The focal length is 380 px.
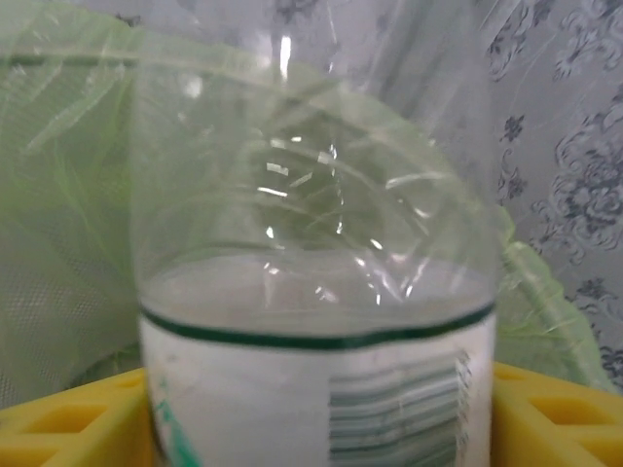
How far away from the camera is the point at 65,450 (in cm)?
5.6

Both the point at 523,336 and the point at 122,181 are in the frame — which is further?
the point at 122,181

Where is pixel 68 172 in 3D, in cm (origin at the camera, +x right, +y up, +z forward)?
(-9.9, 2.5, 15.2)

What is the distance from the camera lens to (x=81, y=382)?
0.293m

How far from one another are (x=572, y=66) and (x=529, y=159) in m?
0.045

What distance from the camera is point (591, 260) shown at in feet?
0.570

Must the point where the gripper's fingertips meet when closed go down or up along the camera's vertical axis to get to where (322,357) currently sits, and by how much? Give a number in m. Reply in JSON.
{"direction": "up", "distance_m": 0.017}

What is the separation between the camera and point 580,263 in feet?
0.586

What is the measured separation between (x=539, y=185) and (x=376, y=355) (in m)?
0.179

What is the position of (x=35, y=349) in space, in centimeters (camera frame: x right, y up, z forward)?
(-15.8, -6.6, 21.5)

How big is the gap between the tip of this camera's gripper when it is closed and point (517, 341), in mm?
75

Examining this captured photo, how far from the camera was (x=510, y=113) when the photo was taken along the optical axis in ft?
0.668

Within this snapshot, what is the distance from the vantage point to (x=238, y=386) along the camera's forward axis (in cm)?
5.6

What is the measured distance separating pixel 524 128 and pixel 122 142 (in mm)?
194

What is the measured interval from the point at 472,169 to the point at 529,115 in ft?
0.128

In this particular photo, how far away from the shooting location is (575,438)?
57 mm

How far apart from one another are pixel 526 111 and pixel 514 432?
0.588 ft

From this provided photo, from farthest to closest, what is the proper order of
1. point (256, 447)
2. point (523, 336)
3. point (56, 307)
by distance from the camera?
point (56, 307) → point (523, 336) → point (256, 447)

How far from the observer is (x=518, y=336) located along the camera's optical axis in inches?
4.95

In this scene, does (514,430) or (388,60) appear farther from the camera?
(388,60)

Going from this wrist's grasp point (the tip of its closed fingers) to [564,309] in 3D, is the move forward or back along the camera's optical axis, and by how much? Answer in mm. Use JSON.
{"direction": "forward", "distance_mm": 28}

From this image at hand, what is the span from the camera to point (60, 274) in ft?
0.624

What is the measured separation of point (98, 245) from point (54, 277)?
0.086 feet

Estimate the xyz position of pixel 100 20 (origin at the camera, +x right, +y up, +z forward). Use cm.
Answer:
(-7.7, 7.7, 13.6)

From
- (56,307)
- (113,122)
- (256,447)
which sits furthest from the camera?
(56,307)

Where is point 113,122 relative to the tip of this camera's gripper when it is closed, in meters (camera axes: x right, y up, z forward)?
(-0.077, 0.078, 0.051)
